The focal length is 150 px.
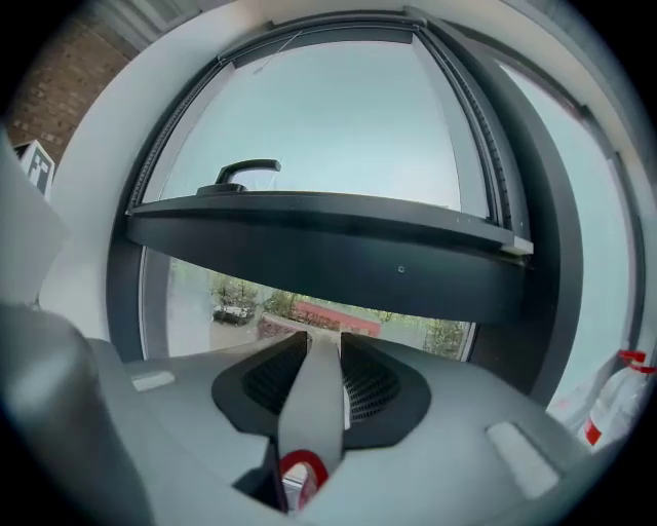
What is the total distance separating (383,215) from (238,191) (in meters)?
0.20

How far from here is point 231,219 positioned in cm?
17.8

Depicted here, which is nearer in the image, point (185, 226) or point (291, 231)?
point (291, 231)

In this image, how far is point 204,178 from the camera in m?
0.28

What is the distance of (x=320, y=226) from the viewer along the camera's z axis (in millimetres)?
154

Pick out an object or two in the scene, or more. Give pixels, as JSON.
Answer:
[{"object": "squeegee handle", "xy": [314, 396]}]

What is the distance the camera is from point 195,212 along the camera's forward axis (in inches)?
7.36

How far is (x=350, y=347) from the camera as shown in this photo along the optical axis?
0.309 ft

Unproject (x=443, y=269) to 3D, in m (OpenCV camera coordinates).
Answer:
(0.110, 0.009, 0.126)

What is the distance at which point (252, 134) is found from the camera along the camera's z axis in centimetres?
26.8

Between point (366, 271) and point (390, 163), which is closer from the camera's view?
point (366, 271)

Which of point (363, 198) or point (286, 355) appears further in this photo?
point (363, 198)

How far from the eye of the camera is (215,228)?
18.5 centimetres

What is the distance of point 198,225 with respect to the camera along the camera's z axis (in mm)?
193

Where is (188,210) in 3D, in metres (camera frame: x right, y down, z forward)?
(-0.216, -0.078, 0.188)

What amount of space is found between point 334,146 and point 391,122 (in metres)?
0.12

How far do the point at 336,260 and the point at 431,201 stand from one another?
171 millimetres
